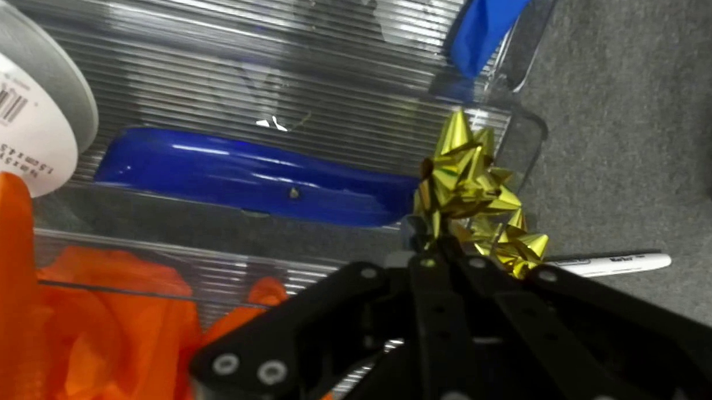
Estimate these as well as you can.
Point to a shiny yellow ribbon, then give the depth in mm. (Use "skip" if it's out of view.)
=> x=466, y=178, 146mm
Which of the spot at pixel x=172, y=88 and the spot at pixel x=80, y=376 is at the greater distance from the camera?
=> The spot at pixel x=172, y=88.
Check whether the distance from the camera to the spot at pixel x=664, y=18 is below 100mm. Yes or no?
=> No.
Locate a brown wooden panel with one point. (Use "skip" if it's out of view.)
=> skip
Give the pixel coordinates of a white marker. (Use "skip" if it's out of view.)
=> x=615, y=263
